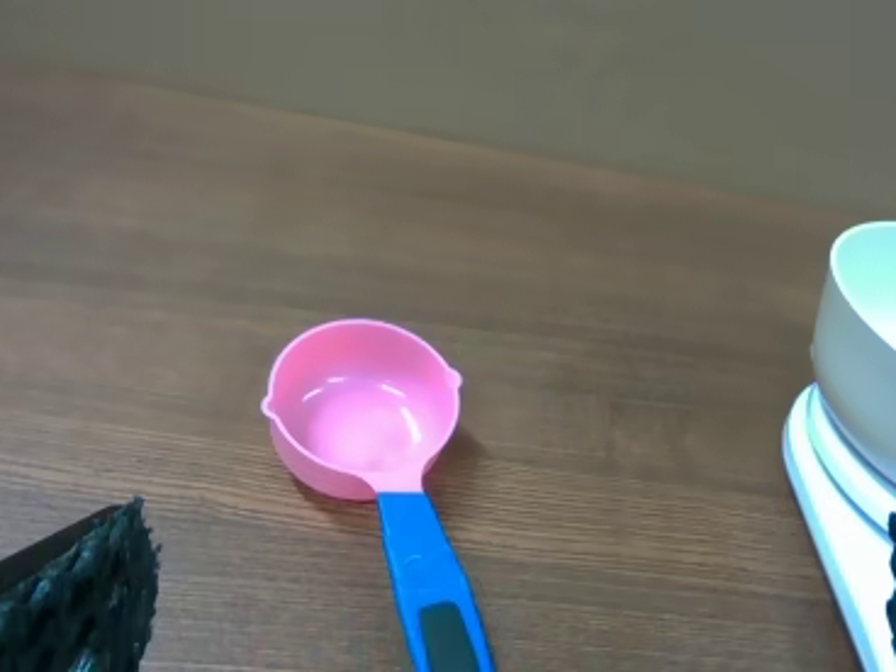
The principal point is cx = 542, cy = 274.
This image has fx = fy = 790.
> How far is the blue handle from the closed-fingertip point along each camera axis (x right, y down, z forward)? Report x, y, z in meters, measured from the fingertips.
(-0.027, 0.084, 0.153)
